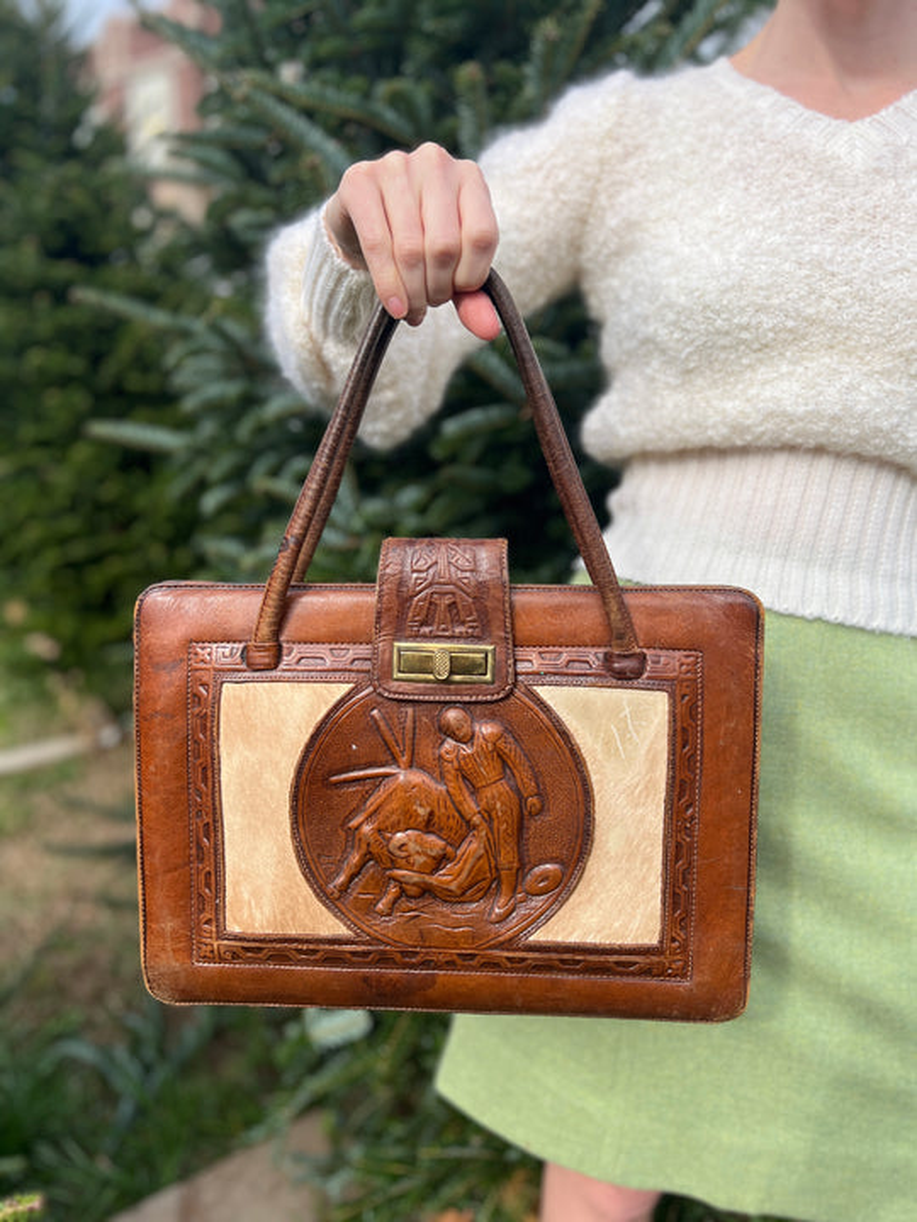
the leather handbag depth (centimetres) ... 61.8
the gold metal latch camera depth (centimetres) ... 61.9
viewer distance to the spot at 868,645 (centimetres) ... 70.5
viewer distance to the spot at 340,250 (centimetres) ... 69.2
